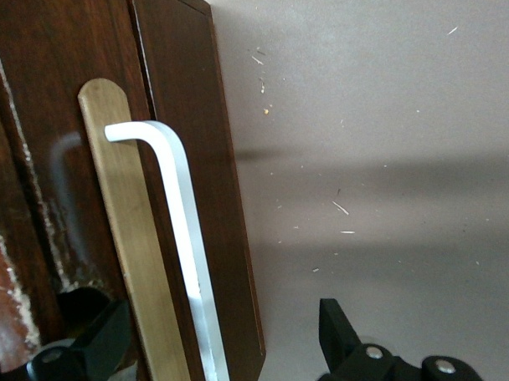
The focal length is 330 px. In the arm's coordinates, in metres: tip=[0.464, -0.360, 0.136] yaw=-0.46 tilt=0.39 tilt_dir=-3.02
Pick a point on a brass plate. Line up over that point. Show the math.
Brass plate: pixel (132, 261)
Going straight down, the gripper lands at: (223, 311)
Error right in the image ≈ -0.038 m
Error up in the image ≈ 0.031 m
Image right, in the arm's axes = (cos(yaw), sin(yaw)) = (cos(-0.46), sin(-0.46)) = (0.896, -0.444)
Image up, in the arm's axes = (-sin(yaw), cos(yaw)) = (0.444, 0.896)
Move = error right × image right + error up × image up = -0.038 × (0.896, -0.444) + 0.031 × (0.444, 0.896) = (-0.020, 0.045) m
New position = tip + move = (0.464, -0.360) + (-0.020, 0.045) = (0.444, -0.315) m
Length of the move = √((-0.020)² + 0.045²) = 0.049 m
Already lined up (within 0.02 m)? 0.049 ≥ 0.02, so no
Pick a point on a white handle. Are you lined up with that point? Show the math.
White handle: pixel (182, 235)
Going straight down, the gripper lands at: (223, 311)
Error right in the image ≈ -0.013 m
Error up in the image ≈ 0.046 m
Image right, in the arm's axes = (cos(yaw), sin(yaw)) = (cos(-0.46), sin(-0.46)) = (0.896, -0.444)
Image up, in the arm's axes = (-sin(yaw), cos(yaw)) = (0.444, 0.896)
Move = error right × image right + error up × image up = -0.013 × (0.896, -0.444) + 0.046 × (0.444, 0.896) = (0.009, 0.047) m
New position = tip + move = (0.464, -0.360) + (0.009, 0.047) = (0.473, -0.313) m
Length of the move = √(0.009² + 0.047²) = 0.048 m
Lined up (within 0.02 m)? 0.048 ≥ 0.02, so no
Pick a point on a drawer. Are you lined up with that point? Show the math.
Drawer: pixel (32, 194)
Going straight down, the gripper lands at: (223, 311)
Error right in the image ≈ -0.050 m
Error up in the image ≈ 0.074 m
Image right, in the arm's axes = (cos(yaw), sin(yaw)) = (cos(-0.46), sin(-0.46)) = (0.896, -0.444)
Image up, in the arm's axes = (-sin(yaw), cos(yaw)) = (0.444, 0.896)
Move = error right × image right + error up × image up = -0.050 × (0.896, -0.444) + 0.074 × (0.444, 0.896) = (-0.012, 0.089) m
New position = tip + move = (0.464, -0.360) + (-0.012, 0.089) = (0.452, -0.271) m
Length of the move = √((-0.012)² + 0.089²) = 0.090 m
Lined up (within 0.02 m)? 0.090 ≥ 0.02, so no
